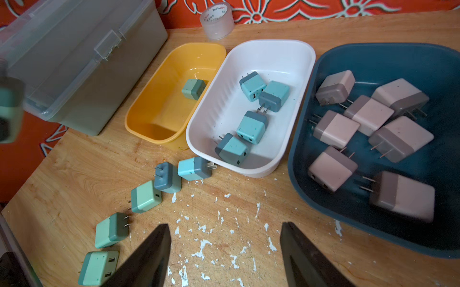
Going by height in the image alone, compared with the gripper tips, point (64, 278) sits lower.
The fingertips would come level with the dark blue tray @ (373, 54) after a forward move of 21.1 cm.
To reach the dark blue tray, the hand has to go right.
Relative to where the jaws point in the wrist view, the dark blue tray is 8.7 cm up.
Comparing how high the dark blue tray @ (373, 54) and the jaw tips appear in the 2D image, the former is higher.
